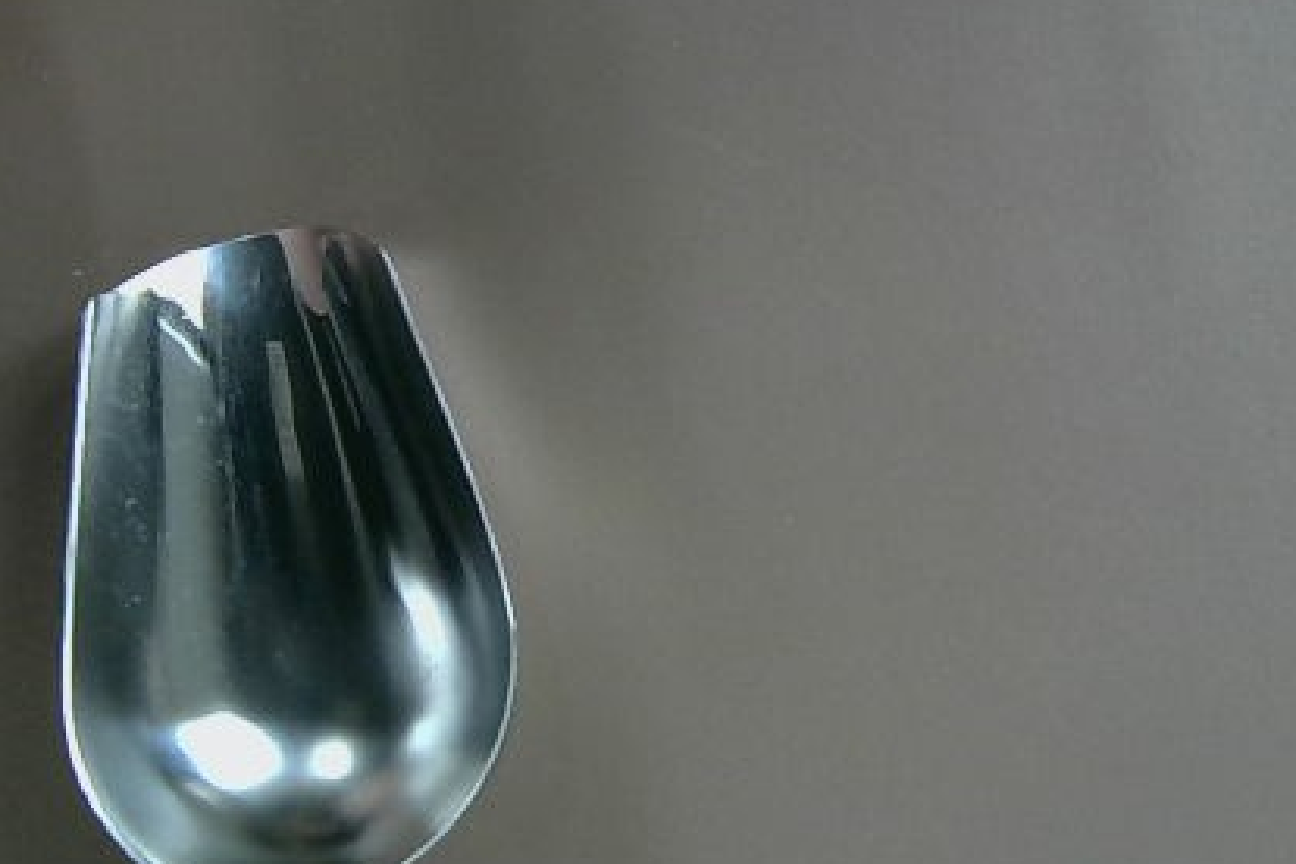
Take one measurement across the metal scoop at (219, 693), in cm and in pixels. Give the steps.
Real size ≈ 9.7 cm
Edges: (61, 693), (511, 693)
Apparent size = 511 − 61 = 450 px
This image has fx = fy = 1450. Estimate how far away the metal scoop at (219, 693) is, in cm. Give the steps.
Distance from the camera = focal length × real size ÷ apparent size = 1450 × 9.7 ÷ 450 = 31.3 cm
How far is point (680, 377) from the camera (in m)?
0.338
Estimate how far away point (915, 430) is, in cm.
33.6
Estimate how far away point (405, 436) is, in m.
0.322
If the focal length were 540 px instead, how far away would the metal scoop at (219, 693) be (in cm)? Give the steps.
Distance from the camera = focal length × real size ÷ apparent size = 540 × 9.7 ÷ 450 = 11.6 cm
